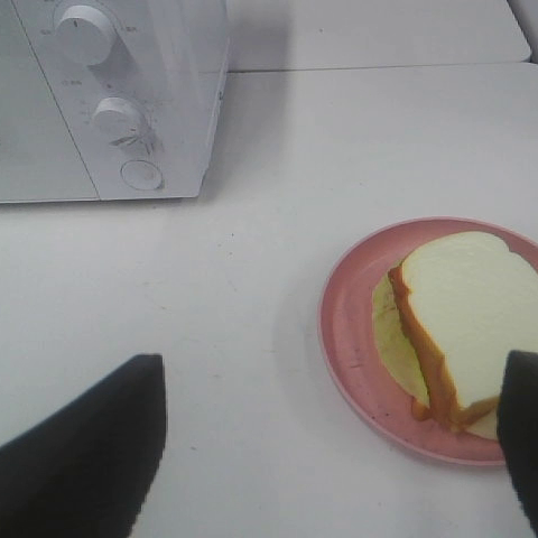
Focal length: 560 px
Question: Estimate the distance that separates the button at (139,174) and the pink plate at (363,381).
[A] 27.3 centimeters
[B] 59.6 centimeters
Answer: [A]

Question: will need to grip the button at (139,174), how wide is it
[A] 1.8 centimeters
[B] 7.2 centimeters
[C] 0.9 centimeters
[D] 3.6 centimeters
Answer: [D]

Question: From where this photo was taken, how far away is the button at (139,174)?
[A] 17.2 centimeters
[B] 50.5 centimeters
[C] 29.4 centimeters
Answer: [B]

